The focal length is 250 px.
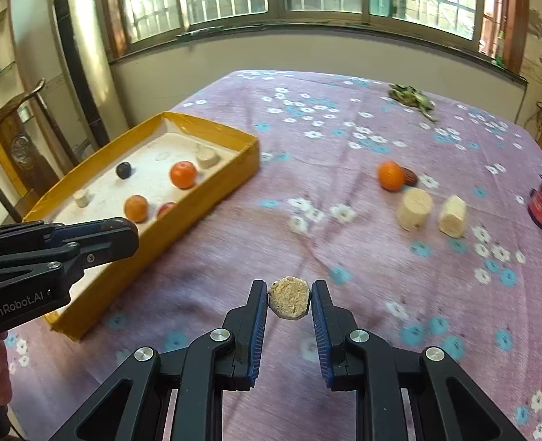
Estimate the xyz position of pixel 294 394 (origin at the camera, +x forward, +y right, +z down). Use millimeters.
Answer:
(145, 15, 121)

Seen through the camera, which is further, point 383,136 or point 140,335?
point 383,136

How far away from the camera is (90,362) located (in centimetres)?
16.2

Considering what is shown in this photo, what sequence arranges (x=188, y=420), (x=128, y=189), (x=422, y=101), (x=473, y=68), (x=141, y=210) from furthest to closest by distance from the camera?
(x=473, y=68), (x=422, y=101), (x=128, y=189), (x=141, y=210), (x=188, y=420)

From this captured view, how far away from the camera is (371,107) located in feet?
1.431

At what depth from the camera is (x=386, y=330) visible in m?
0.168

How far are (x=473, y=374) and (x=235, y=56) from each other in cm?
155.7

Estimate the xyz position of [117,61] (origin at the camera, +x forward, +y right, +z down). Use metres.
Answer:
(1.412, -1.232, -1.244)

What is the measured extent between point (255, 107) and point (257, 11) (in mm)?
1246

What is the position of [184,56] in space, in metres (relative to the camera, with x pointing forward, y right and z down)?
(1.284, -0.561, -1.035)

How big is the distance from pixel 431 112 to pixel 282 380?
552 millimetres

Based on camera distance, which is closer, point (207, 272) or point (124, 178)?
point (207, 272)

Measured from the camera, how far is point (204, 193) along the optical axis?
0.841ft

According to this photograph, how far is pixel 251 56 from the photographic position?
118.0cm

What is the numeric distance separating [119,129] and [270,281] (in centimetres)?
198.0

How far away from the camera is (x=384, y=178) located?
260 mm

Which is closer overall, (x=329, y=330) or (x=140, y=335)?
(x=329, y=330)

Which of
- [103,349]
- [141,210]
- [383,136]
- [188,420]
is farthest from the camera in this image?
[383,136]

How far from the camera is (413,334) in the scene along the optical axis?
0.161 m

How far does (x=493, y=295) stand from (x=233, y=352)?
247mm

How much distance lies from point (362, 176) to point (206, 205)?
186mm

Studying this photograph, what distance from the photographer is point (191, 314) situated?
195mm

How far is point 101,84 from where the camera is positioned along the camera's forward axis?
50.99 inches
